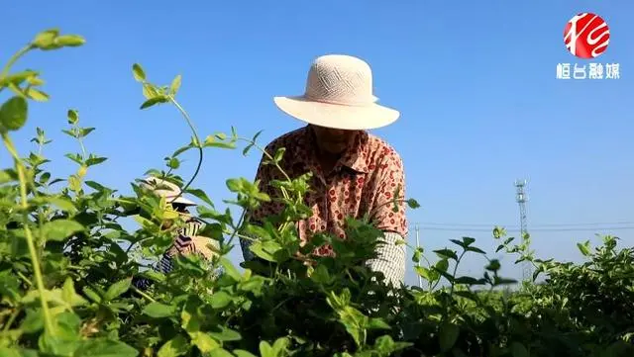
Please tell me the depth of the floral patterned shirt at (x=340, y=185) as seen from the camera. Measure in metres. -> 3.470 metres
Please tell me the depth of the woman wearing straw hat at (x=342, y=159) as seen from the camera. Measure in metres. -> 3.456 metres
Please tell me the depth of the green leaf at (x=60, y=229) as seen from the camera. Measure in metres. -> 1.944 metres
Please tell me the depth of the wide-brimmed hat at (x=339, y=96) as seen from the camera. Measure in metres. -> 3.366 metres
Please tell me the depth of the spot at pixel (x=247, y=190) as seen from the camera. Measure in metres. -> 2.209 metres
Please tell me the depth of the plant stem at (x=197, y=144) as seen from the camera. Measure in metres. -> 2.290 metres
